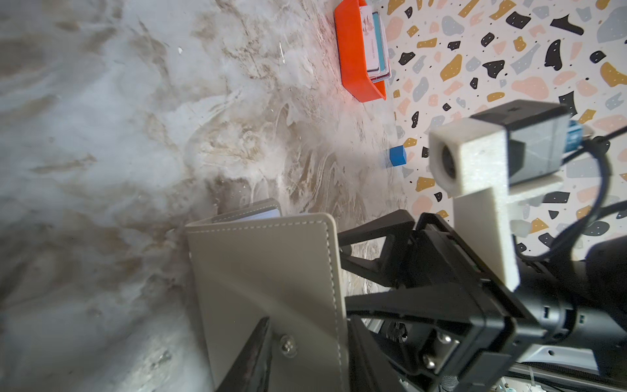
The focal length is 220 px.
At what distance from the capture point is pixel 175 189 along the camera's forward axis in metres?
0.119

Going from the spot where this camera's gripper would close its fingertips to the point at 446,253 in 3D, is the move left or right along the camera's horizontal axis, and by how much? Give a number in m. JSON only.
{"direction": "right", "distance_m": 0.086}

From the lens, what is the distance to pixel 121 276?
0.318 feet

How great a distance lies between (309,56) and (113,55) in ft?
0.663

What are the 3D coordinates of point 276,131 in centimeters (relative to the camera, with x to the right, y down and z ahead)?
(-2.9, -6.1, 19.3)

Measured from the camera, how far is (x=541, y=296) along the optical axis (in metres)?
0.136

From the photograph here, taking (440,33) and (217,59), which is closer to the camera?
(217,59)

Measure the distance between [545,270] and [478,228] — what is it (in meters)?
0.073

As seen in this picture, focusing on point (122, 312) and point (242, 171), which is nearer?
point (122, 312)

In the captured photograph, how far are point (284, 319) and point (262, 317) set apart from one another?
0.012 metres

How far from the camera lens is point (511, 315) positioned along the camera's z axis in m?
0.107

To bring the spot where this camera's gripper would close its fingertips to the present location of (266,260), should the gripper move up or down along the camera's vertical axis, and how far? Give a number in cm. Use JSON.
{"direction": "up", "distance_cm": 3.0}

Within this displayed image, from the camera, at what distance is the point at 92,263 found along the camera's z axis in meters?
0.090

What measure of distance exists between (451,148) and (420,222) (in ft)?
0.294

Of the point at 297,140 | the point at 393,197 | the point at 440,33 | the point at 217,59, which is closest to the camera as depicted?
the point at 217,59

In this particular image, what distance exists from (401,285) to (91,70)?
0.742 ft

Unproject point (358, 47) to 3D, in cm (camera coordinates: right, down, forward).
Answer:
(6.8, -20.4, 30.4)

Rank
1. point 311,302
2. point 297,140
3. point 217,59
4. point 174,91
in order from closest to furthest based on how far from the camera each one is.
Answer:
point 311,302 → point 174,91 → point 217,59 → point 297,140

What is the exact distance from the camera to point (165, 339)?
107 mm

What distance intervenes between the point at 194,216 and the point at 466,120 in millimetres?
155

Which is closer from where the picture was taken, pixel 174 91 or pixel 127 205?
pixel 127 205

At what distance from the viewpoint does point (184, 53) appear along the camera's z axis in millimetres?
133

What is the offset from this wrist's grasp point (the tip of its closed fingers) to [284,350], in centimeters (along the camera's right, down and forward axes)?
(-0.9, 0.5, -0.3)

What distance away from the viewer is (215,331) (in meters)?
0.113

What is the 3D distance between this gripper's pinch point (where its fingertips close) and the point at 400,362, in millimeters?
73

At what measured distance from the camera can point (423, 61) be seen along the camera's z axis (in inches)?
24.66

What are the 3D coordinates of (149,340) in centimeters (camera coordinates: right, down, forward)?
(-7.4, 5.8, 10.2)
